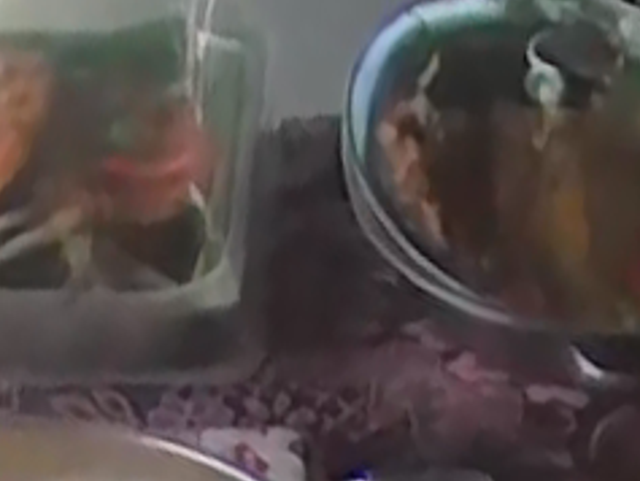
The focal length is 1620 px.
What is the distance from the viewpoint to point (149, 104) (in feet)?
2.862

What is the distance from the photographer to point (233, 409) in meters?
0.782

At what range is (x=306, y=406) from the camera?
780 mm

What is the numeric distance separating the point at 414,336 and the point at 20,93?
0.253 m

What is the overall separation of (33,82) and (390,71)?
0.199m

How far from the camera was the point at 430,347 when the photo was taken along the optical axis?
32.09 inches

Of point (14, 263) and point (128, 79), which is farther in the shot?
point (128, 79)

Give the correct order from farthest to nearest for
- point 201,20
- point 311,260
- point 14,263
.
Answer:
point 201,20
point 311,260
point 14,263

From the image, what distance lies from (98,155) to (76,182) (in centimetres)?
2.2

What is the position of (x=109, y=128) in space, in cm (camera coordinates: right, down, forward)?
(-11.6, -6.2, 89.2)

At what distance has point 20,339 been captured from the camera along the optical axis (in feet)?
2.485

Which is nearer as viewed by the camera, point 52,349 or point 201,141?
point 52,349

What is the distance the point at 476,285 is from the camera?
32.57 inches

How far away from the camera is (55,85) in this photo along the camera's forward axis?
0.854m

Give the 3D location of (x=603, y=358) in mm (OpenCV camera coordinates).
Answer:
(127, 53, 749)

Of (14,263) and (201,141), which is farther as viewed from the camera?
(201,141)

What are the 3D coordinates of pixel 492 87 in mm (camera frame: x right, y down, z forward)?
(87, -77, 842)

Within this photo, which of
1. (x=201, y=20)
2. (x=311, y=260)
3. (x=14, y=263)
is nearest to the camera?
(x=14, y=263)

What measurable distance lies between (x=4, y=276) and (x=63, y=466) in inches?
4.10

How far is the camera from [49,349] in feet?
2.488

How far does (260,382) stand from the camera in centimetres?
77.7

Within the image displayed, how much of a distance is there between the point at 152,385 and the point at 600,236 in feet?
0.895

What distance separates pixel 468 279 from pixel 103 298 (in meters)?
0.192
